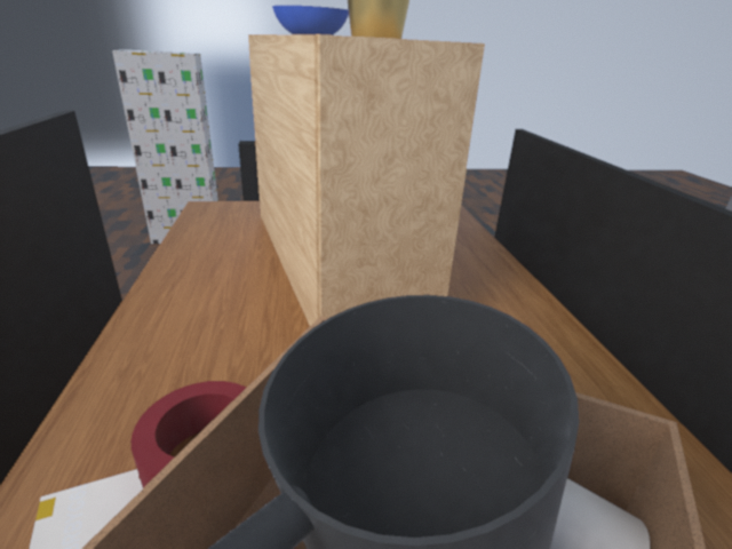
The segment joining the surface at x=105, y=348 and the bowl at x=310, y=18 has a length of 54.1 cm.
Measured in 3D, the distance from the surface at x=343, y=460 to the pot at x=414, y=432 is 5.5 cm.
From the lens, the bowl at x=310, y=18 is about 64.9 cm away.
The pot at x=414, y=432 appears at a camera distance of 32.5 cm.
Relative to the camera, the surface at x=256, y=355 sits at a depth of 56.2 cm.
The camera sees the surface at x=105, y=348 at a depth of 56.2 cm.
